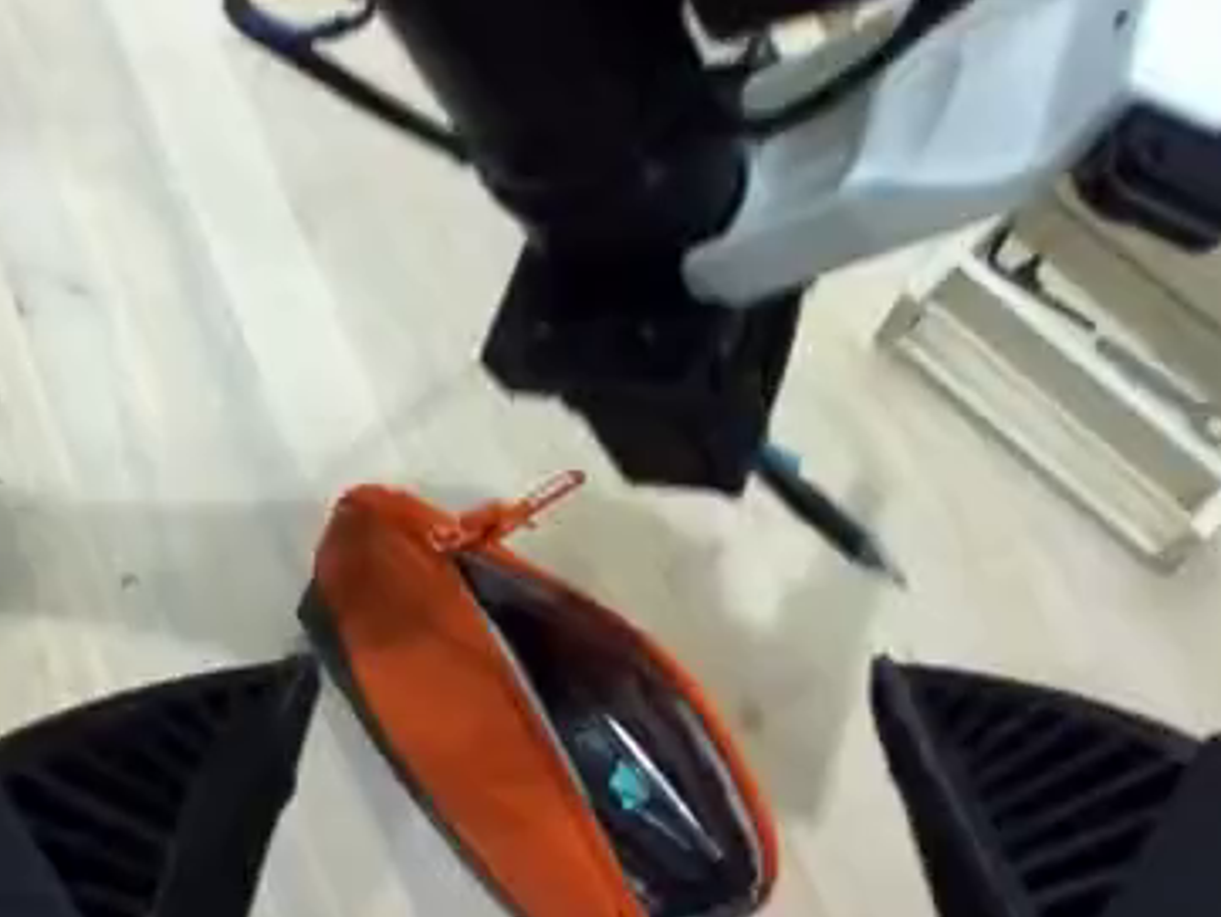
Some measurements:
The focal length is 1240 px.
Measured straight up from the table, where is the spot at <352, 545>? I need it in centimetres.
~6.4 cm.
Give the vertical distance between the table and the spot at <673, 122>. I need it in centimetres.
~30.6 cm.
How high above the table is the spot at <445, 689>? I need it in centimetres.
~7.0 cm.
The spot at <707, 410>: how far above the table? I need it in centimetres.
~24.6 cm.
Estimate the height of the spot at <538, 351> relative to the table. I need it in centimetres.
~24.0 cm.
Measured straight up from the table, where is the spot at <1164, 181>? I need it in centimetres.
~36.6 cm.
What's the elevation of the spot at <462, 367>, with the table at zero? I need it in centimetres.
~0.0 cm.
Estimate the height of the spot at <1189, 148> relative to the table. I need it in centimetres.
~37.0 cm.
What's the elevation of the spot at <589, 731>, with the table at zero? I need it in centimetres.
~2.7 cm.
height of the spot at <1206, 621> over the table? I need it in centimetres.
~0.0 cm.
